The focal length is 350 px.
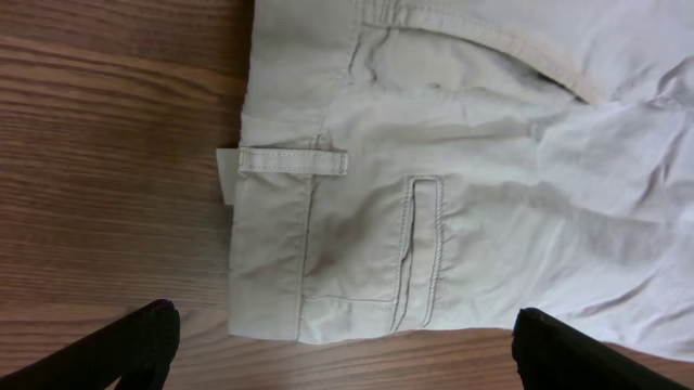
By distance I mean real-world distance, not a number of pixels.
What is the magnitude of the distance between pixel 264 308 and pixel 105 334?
14.0 cm

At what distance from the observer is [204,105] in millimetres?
202

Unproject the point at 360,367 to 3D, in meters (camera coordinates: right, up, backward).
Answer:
(0.010, -0.140, -0.287)

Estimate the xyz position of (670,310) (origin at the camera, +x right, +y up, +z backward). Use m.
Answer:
(0.288, -0.102, -0.312)

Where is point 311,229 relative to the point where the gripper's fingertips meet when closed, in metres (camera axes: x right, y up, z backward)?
(-0.020, 0.015, -0.110)

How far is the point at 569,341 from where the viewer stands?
0.240 ft

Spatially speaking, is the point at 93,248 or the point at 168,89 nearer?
the point at 168,89

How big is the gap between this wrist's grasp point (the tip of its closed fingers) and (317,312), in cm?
12.3

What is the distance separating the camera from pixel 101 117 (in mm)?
195

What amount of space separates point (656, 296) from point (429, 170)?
255 millimetres

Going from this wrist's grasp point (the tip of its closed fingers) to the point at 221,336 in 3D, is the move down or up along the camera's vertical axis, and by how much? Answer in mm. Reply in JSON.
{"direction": "down", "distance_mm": 69}

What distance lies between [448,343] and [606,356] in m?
0.25

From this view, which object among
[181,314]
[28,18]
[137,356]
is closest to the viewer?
[137,356]

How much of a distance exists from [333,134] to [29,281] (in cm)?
21.3

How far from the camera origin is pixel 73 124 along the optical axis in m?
0.19

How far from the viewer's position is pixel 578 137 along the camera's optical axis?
0.24m

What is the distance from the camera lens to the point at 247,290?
204 millimetres

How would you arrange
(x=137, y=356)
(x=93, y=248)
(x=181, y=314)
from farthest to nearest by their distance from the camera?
(x=181, y=314) > (x=93, y=248) > (x=137, y=356)

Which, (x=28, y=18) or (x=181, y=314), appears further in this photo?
(x=181, y=314)

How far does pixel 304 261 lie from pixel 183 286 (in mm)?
94

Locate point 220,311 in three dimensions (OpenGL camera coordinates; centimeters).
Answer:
(-9.1, -8.2, -24.9)

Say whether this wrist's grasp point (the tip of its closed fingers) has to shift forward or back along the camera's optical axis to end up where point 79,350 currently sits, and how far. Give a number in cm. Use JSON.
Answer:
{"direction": "back", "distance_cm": 3.1}

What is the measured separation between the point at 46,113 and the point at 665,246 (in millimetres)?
440

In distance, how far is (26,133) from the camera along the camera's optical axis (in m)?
0.19

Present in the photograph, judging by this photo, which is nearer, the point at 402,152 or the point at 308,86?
the point at 308,86

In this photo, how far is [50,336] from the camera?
23.5cm

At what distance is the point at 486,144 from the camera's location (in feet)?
0.74
